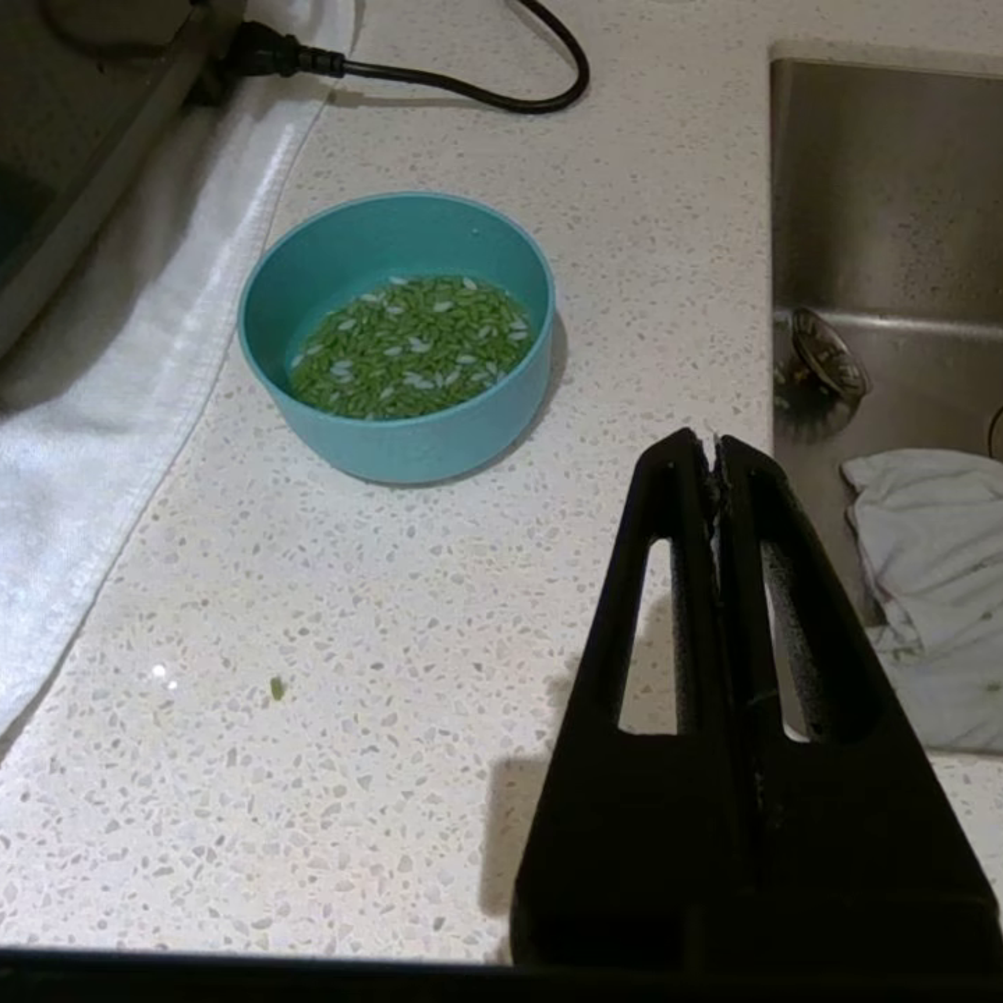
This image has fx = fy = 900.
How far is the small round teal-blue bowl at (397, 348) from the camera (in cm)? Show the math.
True size ≈ 11.4 cm
Edge pixels: (397, 194), (397, 484)
Apparent size = 484 - 194 = 290 px
Depth = focal length × true size / apparent size = 900 × 11.4 / 290 = 35.4 cm
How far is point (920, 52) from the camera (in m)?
0.491
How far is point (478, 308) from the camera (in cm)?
36.7
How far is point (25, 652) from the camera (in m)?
0.309
